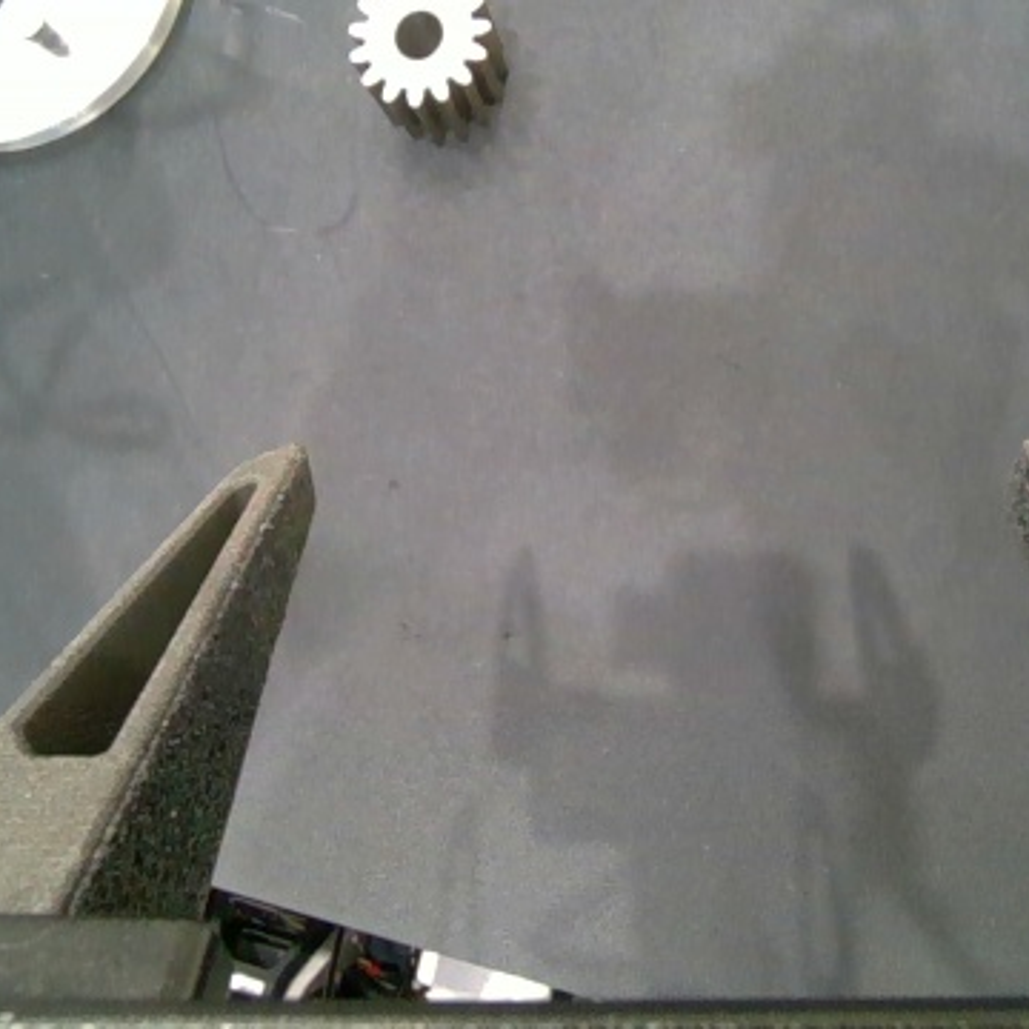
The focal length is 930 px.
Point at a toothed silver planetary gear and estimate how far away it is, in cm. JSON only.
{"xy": [427, 55], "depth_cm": 27.5}
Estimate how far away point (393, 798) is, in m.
0.290
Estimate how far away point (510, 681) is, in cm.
28.5
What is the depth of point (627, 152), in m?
0.283
